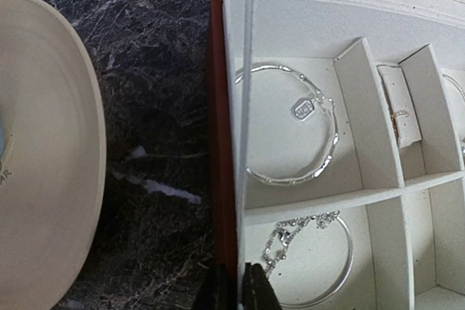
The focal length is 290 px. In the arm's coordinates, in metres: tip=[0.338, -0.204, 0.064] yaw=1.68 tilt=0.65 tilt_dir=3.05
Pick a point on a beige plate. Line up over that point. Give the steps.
Beige plate: at (34, 215)
Spot straight below the gripper: (236, 275)
Gap right in the image ≈ -0.103 m
Gap up in the image ≈ 0.012 m
Image right, in the arm's axes = (cos(yaw), sin(yaw)) = (cos(1.68), sin(1.68)) = (-0.109, 0.994)
Image up, in the arm's axes = (-sin(yaw), cos(yaw)) = (-0.994, -0.109)
Move = gap right × image right + gap up × image up = -0.103 × (-0.109, 0.994) + 0.012 × (-0.994, -0.109) = (-0.001, -0.104) m
New position = tip + move = (0.338, -0.204) + (-0.001, -0.104) = (0.337, -0.308) m
Distance to move = √((-0.001)² + (-0.104)²) = 0.104 m
Lined up before moving (within 0.02 m)? 0.104 ≥ 0.02, so no
